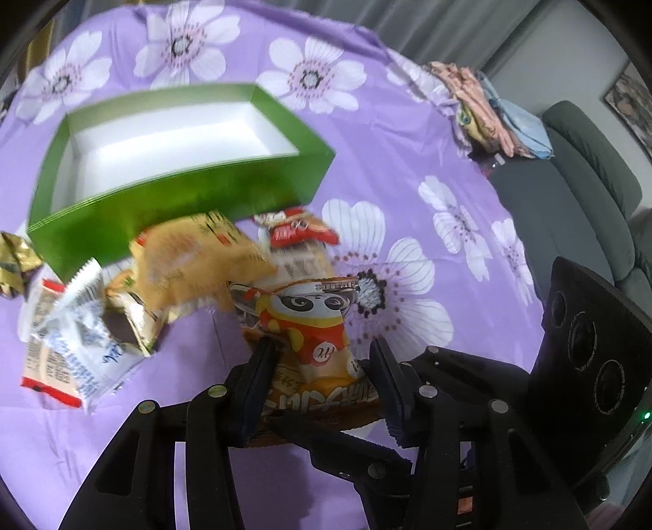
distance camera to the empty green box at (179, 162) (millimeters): 230
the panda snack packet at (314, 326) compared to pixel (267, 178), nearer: panda snack packet at (314, 326)
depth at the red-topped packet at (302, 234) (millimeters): 200
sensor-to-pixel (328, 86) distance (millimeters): 433
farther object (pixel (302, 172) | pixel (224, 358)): pixel (302, 172)
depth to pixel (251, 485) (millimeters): 121
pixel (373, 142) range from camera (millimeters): 425
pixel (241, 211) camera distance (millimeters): 211
